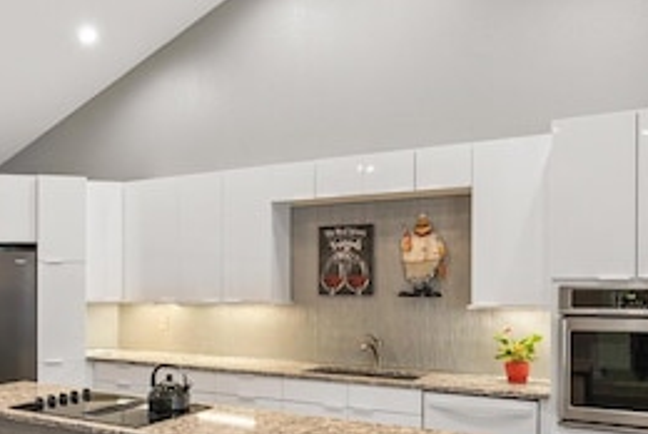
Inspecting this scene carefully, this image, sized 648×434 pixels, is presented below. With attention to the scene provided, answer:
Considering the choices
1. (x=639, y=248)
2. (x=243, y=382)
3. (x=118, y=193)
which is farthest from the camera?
(x=118, y=193)

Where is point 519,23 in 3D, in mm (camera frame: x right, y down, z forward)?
(1161, -1160, 4694)

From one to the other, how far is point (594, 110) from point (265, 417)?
9.39 ft

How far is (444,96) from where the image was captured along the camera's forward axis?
4847 millimetres

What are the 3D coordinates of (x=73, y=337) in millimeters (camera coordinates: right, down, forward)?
(-2040, 978, 5147)

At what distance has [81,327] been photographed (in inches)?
204

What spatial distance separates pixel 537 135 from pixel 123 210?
10.3 feet

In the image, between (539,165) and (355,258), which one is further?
(355,258)

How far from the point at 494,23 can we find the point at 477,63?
0.83 ft

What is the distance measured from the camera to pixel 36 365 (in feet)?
16.5

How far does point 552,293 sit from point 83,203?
3.55m

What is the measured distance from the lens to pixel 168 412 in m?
2.73

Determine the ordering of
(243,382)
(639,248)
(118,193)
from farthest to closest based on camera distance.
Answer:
(118,193) → (243,382) → (639,248)

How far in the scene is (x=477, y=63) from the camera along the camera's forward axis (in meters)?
4.78

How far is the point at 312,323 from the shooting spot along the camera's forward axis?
16.5 feet

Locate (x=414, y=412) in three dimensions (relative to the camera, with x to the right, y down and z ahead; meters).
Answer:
(0.50, 1.15, 3.94)

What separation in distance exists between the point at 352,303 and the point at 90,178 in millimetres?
2753

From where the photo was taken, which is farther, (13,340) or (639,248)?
(13,340)

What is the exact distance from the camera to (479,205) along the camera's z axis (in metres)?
4.25

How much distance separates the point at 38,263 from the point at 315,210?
2.26m

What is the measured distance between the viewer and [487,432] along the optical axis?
3769 mm

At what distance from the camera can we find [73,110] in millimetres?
6170

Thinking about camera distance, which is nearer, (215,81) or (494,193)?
(494,193)
